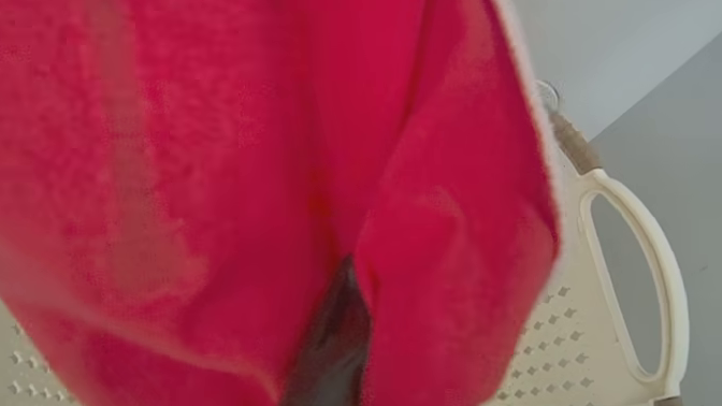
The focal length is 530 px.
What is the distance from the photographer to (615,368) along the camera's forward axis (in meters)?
0.209

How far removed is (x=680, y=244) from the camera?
43.5 cm

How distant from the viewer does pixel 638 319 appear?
15.79 inches

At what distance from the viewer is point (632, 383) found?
0.200 meters
